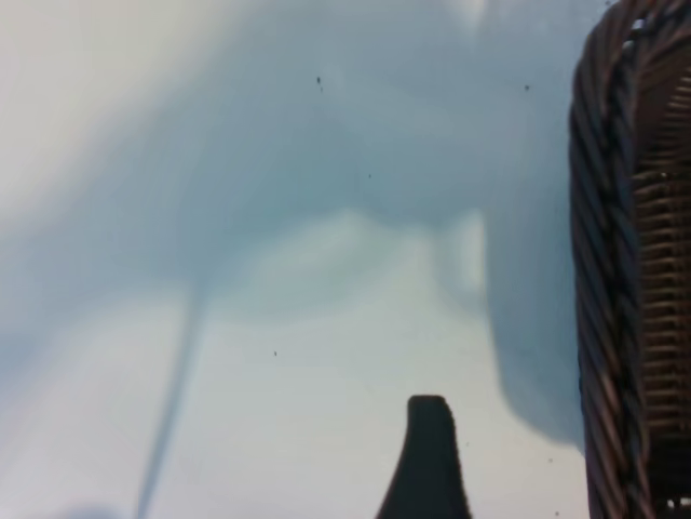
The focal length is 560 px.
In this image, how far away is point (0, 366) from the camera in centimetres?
18.9
